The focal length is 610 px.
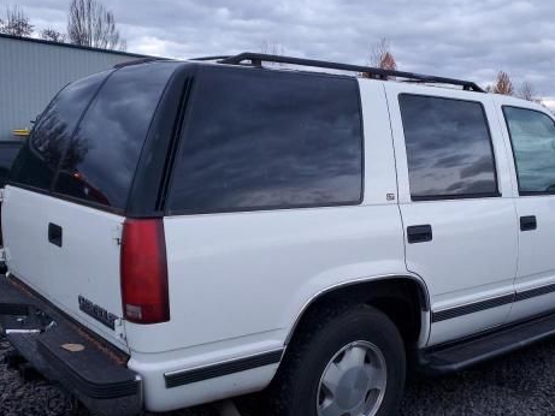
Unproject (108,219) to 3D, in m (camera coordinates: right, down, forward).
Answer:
(-0.67, 0.05, 2.48)

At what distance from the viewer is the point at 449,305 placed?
10.9ft

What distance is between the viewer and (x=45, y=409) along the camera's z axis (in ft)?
11.8

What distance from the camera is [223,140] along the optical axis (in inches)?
102

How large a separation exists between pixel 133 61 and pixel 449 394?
2.76 metres

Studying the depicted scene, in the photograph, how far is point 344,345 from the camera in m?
2.87

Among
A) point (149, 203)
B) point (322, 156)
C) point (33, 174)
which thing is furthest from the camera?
point (33, 174)

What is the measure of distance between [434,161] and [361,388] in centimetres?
128

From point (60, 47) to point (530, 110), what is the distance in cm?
2213

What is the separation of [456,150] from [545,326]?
1.48m

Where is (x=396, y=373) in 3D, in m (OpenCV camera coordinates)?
(0.62, 0.86, 3.10)

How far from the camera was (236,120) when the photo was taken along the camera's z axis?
265 centimetres

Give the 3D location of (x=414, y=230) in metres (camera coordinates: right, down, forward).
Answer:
(0.70, 0.11, 3.06)

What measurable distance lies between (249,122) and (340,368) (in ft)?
4.08

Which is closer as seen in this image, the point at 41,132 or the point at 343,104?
the point at 343,104

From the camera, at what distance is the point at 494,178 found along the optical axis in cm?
361

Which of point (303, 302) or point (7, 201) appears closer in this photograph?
point (303, 302)

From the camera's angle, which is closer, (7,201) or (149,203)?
(149,203)

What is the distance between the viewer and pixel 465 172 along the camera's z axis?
137 inches

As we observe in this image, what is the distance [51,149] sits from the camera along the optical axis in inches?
130

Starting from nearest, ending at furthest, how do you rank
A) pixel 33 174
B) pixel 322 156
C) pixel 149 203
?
pixel 149 203 < pixel 322 156 < pixel 33 174

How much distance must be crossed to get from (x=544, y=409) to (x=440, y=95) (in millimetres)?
2028

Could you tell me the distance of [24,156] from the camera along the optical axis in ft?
11.9
